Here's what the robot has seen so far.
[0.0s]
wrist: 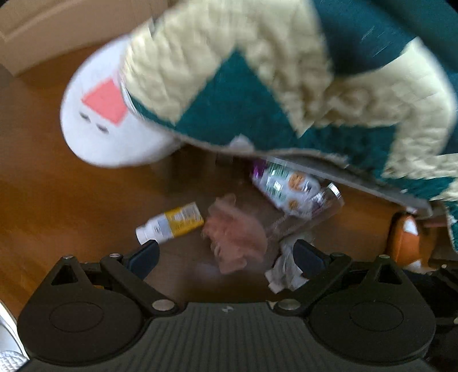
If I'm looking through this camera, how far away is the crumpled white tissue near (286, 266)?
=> 40.9 cm
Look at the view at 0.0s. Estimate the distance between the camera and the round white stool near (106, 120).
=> 27.1 cm
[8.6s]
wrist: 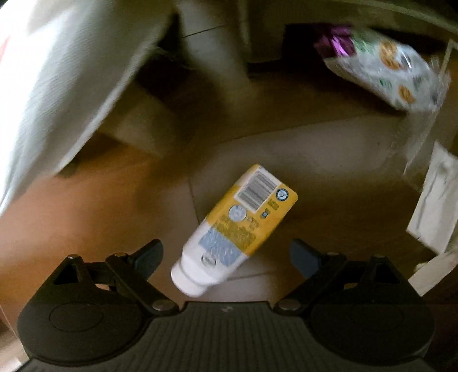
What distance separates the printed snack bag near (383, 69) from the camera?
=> 14.1 cm
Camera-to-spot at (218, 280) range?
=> 15.1 cm
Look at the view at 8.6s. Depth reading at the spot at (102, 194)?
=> 21.9 cm
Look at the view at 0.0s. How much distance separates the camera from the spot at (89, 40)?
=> 47.1 cm
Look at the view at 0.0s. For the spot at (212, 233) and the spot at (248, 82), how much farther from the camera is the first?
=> 21.7 cm
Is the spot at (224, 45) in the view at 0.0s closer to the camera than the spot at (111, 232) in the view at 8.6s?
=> yes
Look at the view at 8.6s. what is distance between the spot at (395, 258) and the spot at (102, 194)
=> 35.3 cm
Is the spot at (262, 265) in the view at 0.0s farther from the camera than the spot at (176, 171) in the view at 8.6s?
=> yes
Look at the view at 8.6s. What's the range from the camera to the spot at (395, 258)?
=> 18.6 cm
